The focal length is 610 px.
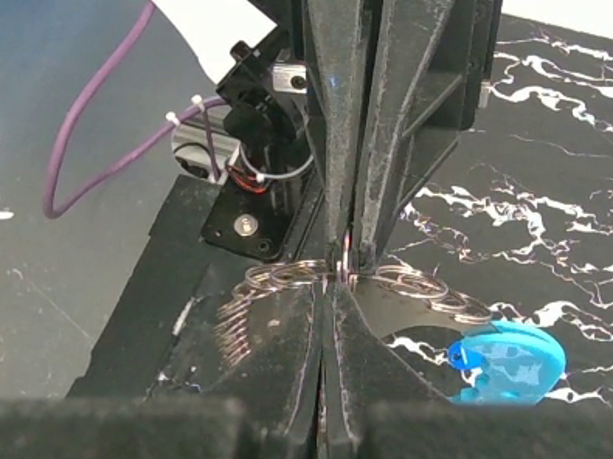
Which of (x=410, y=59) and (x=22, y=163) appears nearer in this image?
(x=410, y=59)

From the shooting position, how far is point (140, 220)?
52.4 centimetres

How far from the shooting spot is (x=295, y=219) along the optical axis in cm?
51.2

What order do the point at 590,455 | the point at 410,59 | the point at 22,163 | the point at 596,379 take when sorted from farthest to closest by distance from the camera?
the point at 22,163, the point at 596,379, the point at 410,59, the point at 590,455

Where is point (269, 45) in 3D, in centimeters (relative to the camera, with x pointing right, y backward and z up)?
(-2.4, -40.1, 12.2)

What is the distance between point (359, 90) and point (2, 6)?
24.85 inches

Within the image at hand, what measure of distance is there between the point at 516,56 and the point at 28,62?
48.9cm

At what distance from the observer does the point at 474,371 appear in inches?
17.71

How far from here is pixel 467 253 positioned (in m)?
0.496

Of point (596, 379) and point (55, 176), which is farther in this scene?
point (55, 176)

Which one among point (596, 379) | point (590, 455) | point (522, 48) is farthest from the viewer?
point (522, 48)

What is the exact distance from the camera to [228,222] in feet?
1.679

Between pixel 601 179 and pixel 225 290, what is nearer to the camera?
pixel 225 290

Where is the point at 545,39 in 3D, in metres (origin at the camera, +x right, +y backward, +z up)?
(0.244, -0.605, 0.194)

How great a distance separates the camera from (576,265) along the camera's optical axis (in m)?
0.487

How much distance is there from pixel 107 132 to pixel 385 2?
0.453 metres

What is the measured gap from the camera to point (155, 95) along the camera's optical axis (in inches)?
23.19

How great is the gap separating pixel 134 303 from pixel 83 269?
0.183 feet

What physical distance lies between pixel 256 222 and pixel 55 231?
6.78 inches

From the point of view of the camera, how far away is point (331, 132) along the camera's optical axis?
164 millimetres

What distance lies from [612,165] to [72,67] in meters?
0.524

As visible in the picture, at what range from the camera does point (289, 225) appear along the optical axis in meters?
0.508

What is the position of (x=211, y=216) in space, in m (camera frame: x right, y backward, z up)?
(-0.079, -0.516, 0.011)
